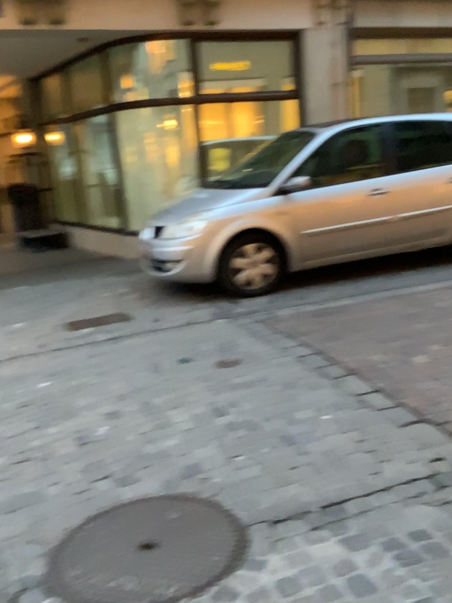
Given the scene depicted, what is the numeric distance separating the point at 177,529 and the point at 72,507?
49 cm

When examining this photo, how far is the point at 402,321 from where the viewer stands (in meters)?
4.72

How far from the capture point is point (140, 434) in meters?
3.32

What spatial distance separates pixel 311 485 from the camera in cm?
273

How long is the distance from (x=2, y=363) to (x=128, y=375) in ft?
3.45

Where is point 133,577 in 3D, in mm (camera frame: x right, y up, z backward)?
(-308, -929, -2257)

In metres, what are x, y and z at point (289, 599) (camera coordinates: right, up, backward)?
(0.20, -0.92, -2.06)

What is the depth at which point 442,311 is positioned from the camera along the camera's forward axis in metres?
4.81

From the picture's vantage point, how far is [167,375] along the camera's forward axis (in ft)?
13.4

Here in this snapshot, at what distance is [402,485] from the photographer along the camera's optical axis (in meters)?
2.67

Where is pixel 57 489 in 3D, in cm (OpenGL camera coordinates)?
(-72, -81, -288)

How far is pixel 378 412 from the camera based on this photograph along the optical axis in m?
3.36

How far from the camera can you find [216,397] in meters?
3.69

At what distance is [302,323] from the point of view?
4.91 metres
